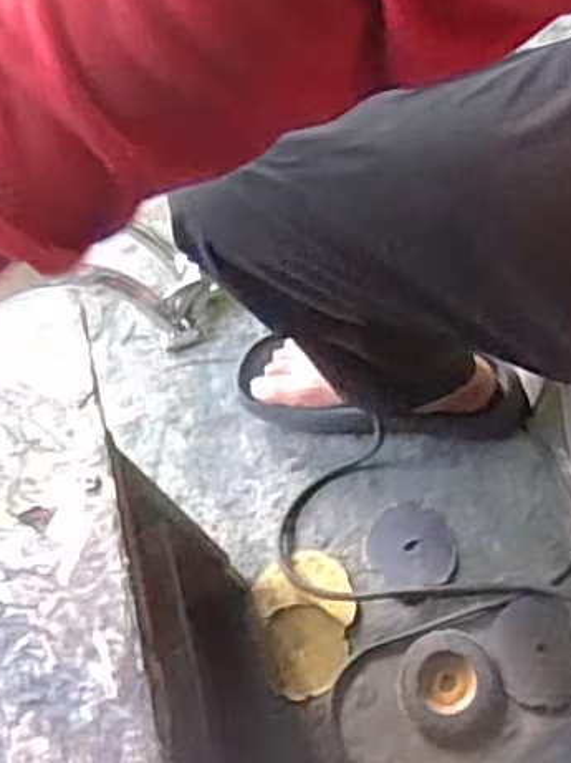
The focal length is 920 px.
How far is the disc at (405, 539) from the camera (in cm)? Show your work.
Edges: (363, 548), (457, 548)
Physical span ≈ 9.4 cm
Span in pixels = 457 - 363 = 94 px
Depth = focal length × physical span / span in pixels = 920 × 9.4 / 94 = 92.0 cm
